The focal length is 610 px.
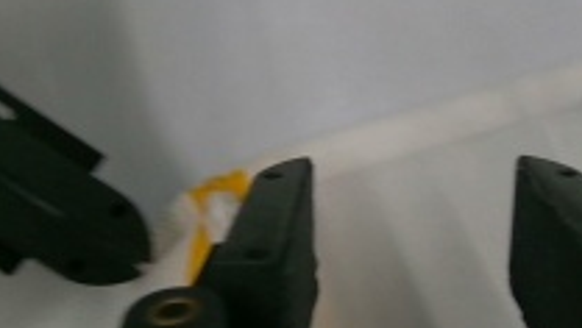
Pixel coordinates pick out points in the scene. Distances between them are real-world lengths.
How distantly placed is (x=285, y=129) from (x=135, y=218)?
4.4 cm

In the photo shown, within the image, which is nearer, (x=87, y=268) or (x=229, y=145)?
(x=87, y=268)

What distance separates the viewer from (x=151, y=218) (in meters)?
0.147

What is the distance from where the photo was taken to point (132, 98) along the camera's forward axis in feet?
0.525

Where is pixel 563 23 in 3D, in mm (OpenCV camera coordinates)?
(70, -36, 148)

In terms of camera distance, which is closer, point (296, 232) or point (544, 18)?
point (296, 232)

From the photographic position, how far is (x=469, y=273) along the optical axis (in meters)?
0.129

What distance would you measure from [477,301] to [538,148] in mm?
39

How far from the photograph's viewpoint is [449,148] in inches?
5.52

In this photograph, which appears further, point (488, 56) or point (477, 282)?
point (488, 56)

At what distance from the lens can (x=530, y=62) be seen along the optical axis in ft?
0.477

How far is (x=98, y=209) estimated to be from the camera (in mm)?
119

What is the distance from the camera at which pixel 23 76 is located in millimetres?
168

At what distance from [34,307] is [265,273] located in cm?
9.9

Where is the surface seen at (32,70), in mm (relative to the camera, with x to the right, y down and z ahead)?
(-67, -25, 168)

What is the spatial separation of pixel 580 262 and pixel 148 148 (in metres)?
0.110

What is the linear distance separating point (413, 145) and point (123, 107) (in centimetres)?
7.4

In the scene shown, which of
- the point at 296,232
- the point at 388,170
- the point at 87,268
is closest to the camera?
the point at 296,232

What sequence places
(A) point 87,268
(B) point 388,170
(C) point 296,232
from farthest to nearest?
1. (B) point 388,170
2. (A) point 87,268
3. (C) point 296,232

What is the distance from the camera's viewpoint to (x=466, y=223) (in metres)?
0.133

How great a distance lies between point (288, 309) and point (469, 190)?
0.249 ft

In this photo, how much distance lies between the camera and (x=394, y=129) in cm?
14.5

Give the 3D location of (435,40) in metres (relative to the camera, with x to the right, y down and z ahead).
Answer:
(0.037, -0.032, 0.152)
